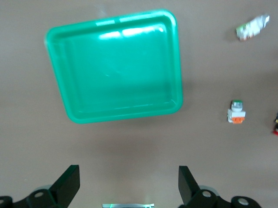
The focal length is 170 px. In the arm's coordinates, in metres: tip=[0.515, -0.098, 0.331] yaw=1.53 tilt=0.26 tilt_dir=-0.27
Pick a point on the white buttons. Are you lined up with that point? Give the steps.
White buttons: pixel (237, 113)
Going straight down, the gripper lands at: (143, 88)
Error right in the image ≈ 0.264 m
Error up in the image ≈ -0.069 m
Image right, in the arm's axes = (cos(yaw), sin(yaw)) = (cos(1.53), sin(1.53)) = (0.041, 0.999)
Image up, in the arm's axes = (-sin(yaw), cos(yaw)) = (-0.999, 0.041)
Move = error right × image right + error up × image up = 0.264 × (0.041, 0.999) + (-0.069) × (-0.999, 0.041) = (0.080, 0.261) m
Goal = tip + move = (0.515, -0.098) + (0.080, 0.261) = (0.595, 0.163) m
Length of the move = √(0.080² + 0.261²) = 0.273 m
Lined up (within 0.02 m)? 0.273 ≥ 0.02, so no
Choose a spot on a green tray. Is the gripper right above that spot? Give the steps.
Green tray: pixel (57, 78)
Going straight down, the gripper lands at: (143, 88)
Error right in the image ≈ -0.231 m
Error up in the image ≈ 0.039 m
Image right, in the arm's axes = (cos(yaw), sin(yaw)) = (cos(1.53), sin(1.53)) = (0.041, 0.999)
Image up, in the arm's axes = (-sin(yaw), cos(yaw)) = (-0.999, 0.041)
Move = error right × image right + error up × image up = -0.231 × (0.041, 0.999) + 0.039 × (-0.999, 0.041) = (-0.048, -0.229) m
Goal = tip + move = (0.515, -0.098) + (-0.048, -0.229) = (0.467, -0.327) m
Length of the move = √((-0.048)² + (-0.229)²) = 0.234 m
Lined up (within 0.02 m)? 0.234 ≥ 0.02, so no
